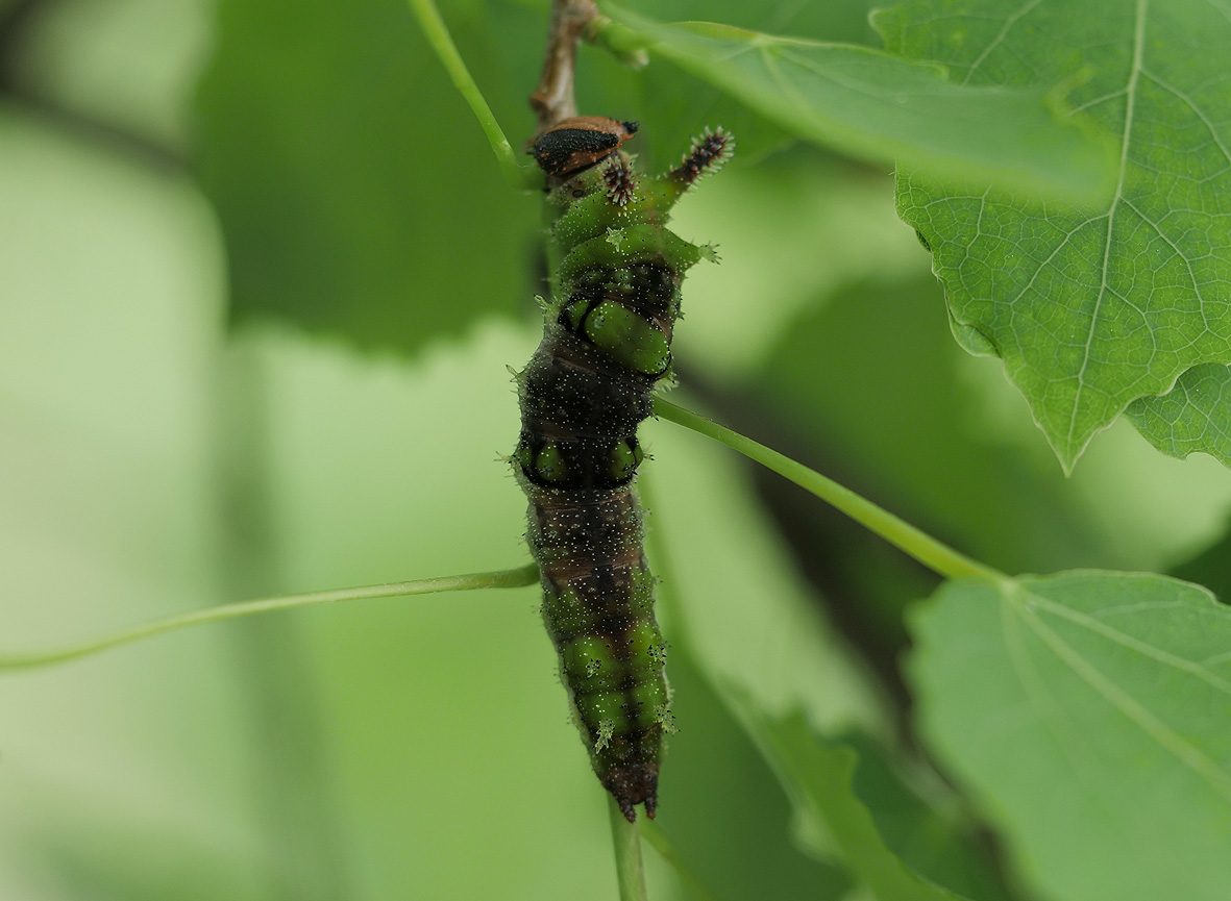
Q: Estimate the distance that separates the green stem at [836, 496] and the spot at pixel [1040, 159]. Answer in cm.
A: Roughly 3.1 cm.
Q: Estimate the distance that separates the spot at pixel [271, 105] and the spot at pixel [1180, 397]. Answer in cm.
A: Roughly 8.9 cm.
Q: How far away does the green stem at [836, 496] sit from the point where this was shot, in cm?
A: About 11.7 cm.
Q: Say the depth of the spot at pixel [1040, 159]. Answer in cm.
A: Around 9.3 cm.
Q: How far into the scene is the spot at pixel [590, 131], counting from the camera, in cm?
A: Approximately 12.5 cm.
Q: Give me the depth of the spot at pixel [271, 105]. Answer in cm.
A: About 16.9 cm from the camera.
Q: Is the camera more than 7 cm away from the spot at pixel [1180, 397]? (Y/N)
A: Y.
